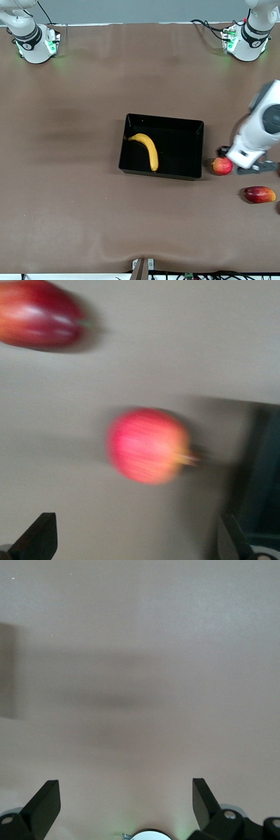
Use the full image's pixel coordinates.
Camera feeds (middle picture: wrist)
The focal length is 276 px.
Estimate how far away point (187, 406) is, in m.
0.313
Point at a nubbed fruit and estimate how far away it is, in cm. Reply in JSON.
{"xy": [146, 446], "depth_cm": 25.2}
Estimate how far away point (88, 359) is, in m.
0.311
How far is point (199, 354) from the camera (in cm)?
30.1
